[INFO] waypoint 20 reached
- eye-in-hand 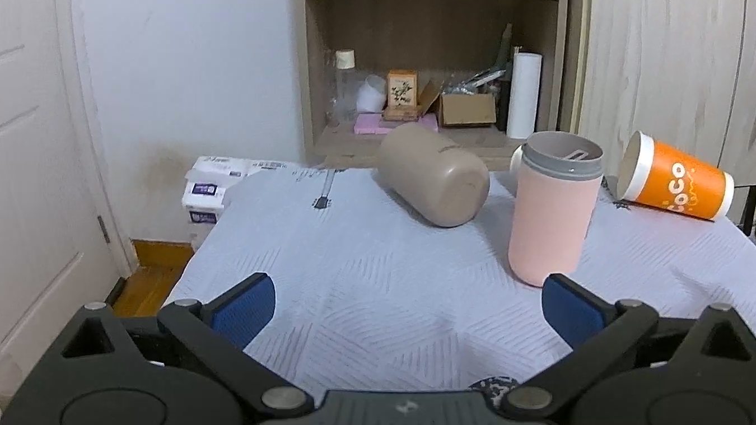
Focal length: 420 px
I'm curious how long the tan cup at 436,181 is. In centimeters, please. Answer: 12 cm
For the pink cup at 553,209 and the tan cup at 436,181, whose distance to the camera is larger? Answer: the tan cup
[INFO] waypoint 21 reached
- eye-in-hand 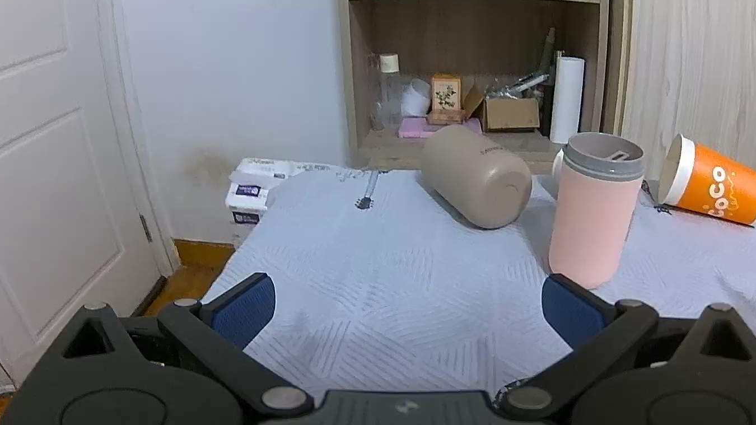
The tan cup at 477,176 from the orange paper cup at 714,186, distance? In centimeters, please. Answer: 27 cm
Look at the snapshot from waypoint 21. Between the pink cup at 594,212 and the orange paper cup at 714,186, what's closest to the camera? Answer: the pink cup
